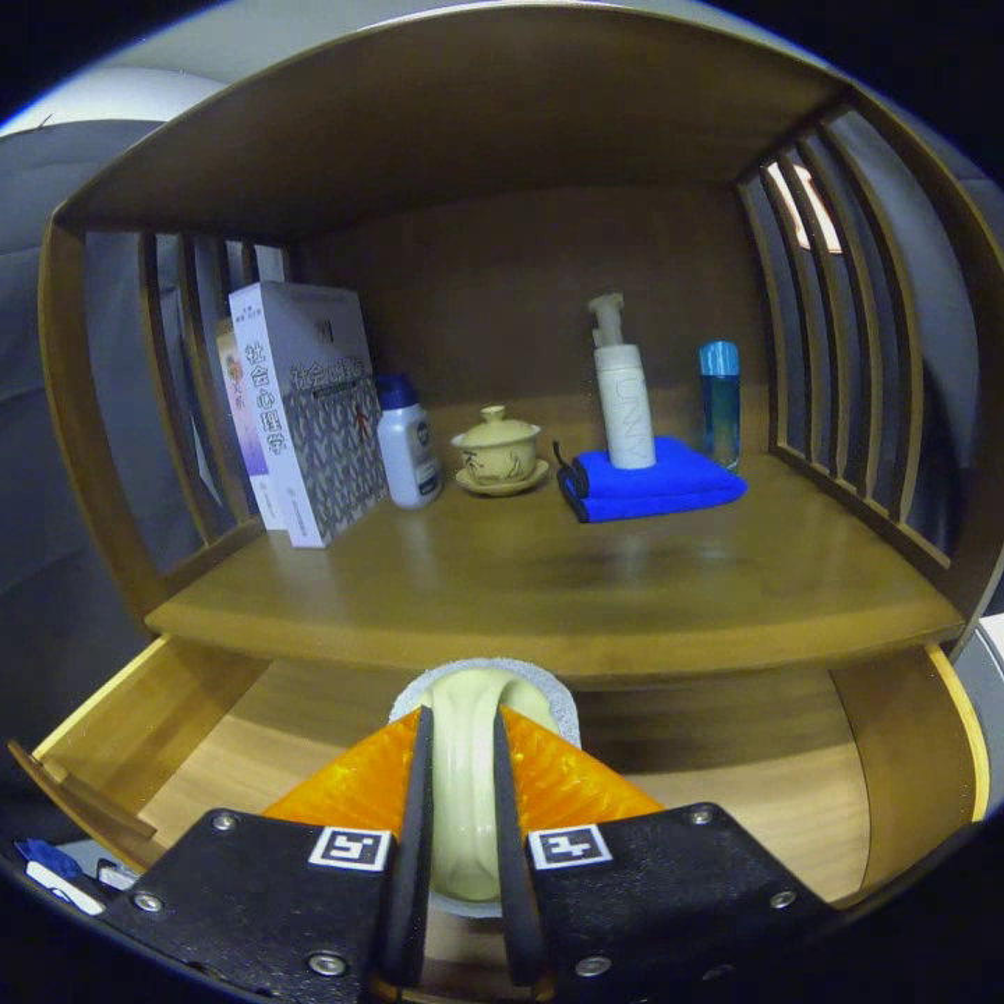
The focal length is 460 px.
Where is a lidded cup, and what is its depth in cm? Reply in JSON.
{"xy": [499, 451], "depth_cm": 37.4}
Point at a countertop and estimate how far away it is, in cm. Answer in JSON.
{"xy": [559, 586], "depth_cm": 25.2}
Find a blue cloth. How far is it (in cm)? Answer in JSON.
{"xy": [657, 481], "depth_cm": 32.4}
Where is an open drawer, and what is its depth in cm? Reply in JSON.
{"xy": [223, 738], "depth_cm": 28.7}
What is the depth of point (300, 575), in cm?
31.4
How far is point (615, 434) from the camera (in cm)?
38.2
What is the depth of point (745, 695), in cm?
25.0
